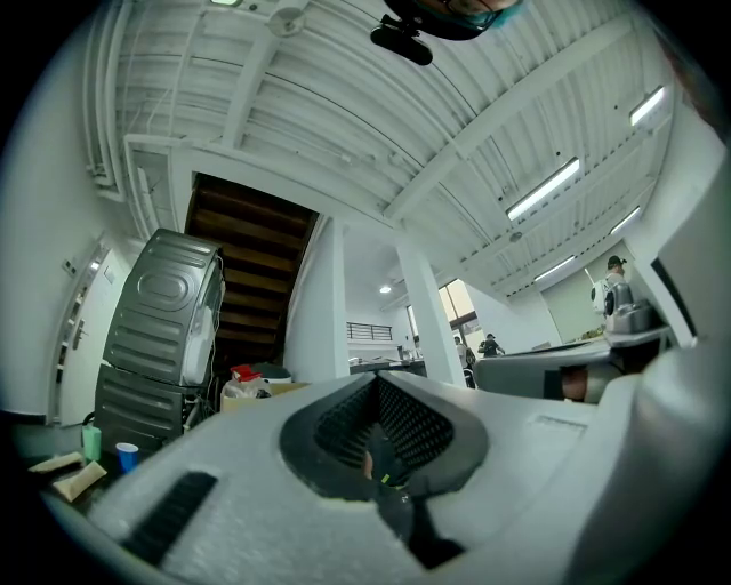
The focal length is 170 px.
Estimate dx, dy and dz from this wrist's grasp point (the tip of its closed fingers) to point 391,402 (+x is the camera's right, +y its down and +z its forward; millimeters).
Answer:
(3, 10, -24)

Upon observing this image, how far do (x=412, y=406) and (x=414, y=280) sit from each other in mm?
1726

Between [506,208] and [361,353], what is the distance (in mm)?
6231

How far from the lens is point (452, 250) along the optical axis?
8.641ft

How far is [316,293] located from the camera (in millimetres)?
1502

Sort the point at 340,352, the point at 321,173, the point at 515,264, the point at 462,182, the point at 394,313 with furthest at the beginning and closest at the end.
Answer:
the point at 394,313
the point at 515,264
the point at 462,182
the point at 321,173
the point at 340,352

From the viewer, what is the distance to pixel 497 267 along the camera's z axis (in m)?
3.288

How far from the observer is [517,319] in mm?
4510

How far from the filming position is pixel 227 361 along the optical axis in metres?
1.778

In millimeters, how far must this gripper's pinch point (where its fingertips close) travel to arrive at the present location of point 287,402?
64

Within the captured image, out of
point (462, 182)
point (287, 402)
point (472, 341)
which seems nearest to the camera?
point (287, 402)

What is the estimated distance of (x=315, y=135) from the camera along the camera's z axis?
109.6cm

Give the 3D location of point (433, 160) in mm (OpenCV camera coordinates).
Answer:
(590, -1227, 1362)

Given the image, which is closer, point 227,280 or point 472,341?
point 227,280

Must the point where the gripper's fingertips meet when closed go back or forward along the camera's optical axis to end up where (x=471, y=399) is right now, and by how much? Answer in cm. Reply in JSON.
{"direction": "back", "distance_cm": 4.9}

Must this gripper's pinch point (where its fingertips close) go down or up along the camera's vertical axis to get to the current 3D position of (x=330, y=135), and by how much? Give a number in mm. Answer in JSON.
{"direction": "up", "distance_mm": 1326}

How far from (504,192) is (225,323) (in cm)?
390.1

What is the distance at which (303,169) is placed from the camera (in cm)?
132.6

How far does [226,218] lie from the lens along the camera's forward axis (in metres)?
1.325

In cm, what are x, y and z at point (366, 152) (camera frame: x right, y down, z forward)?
(-4.7, -122.0, 129.7)

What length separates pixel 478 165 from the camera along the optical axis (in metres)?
1.410

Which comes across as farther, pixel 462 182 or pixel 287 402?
pixel 462 182

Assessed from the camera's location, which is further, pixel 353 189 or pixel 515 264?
pixel 515 264

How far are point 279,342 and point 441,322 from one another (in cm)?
219.8

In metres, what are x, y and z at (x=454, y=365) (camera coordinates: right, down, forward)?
(0.678, 0.623, 1.269)

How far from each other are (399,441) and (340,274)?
1.294 m

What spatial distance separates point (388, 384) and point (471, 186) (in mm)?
2291
